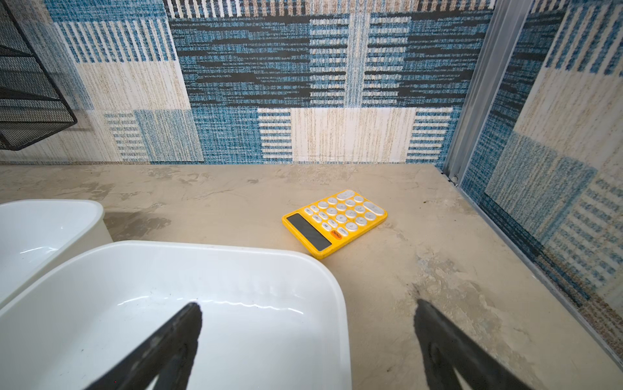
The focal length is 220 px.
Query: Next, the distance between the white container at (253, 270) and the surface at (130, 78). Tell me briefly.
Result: Just about 477 mm.
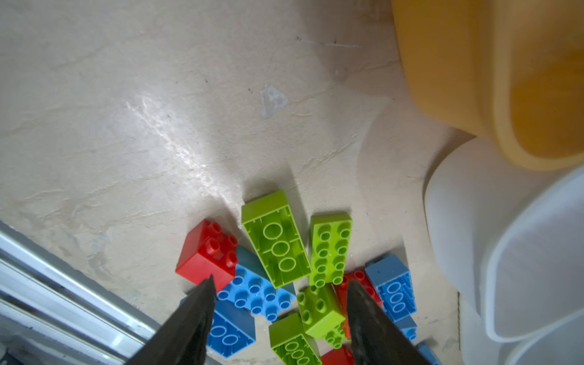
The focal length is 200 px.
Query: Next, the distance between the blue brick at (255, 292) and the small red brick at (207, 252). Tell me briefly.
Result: Just about 53 mm.
